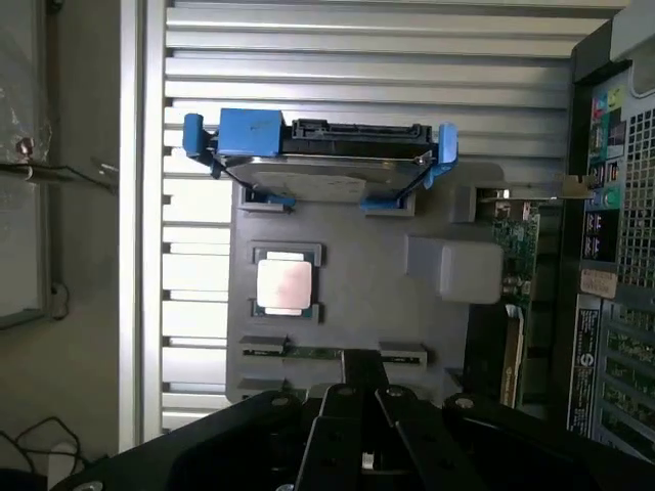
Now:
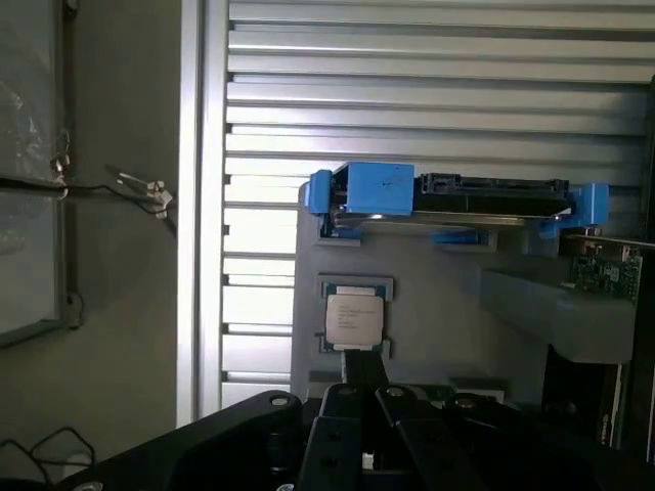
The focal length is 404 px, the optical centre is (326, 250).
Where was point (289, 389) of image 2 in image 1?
[225, 354]
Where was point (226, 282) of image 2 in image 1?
[167, 250]
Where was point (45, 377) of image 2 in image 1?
[30, 367]
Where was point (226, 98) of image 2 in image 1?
[165, 73]
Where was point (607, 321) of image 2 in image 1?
[476, 262]
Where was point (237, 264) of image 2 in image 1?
[178, 233]
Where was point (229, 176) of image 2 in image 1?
[170, 148]
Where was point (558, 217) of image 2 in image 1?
[422, 160]
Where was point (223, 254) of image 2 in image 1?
[163, 222]
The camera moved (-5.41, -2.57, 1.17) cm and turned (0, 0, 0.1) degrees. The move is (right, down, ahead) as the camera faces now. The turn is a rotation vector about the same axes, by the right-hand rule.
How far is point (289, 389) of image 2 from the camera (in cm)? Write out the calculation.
In image 1: (225, 354)
Lens distortion: small
Corrected for the turn = (225, 354) rotated by (0, 0, -0.1) degrees = (225, 354)
Parallax in x = 225 - 289 = -64 px
Pixels from centre = 225 - 326 = -101 px
Depth = (focal length * move right - pixels from centre * move ahead) / parallax = (404 * (-5.41) - (-101) * 1.17) / (-64) = (-2185.64 - (-118.17)) / (-64) = -2067.47 / (-64) = 32.3 cm
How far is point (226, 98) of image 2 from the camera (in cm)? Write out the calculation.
In image 1: (165, 73)
Lens distortion: small
Corrected for the turn = (165, 73) rotated by (0, 0, -0.1) degrees = (165, 73)
Parallax in x = 165 - 226 = -61 px
Pixels from centre = 165 - 326 = -161 px
Depth = (focal length * move right - pixels from centre * move ahead) / parallax = (404 * (-5.41) - (-161) * 1.17) / (-61) = (-2185.64 - (-188.37)) / (-61) = -1997.27 / (-61) = 32.7 cm
